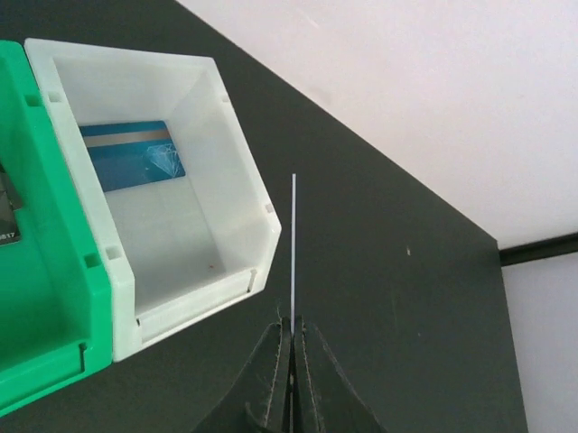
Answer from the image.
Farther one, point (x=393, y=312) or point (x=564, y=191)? point (x=564, y=191)
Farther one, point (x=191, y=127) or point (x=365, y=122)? point (x=365, y=122)
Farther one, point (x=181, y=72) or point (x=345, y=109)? point (x=345, y=109)
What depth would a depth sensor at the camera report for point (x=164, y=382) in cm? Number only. 25.1
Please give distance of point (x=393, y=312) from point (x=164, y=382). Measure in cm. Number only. 28.6
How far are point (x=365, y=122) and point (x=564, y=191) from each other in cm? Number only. 34.9
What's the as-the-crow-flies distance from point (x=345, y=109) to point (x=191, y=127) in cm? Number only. 25.9
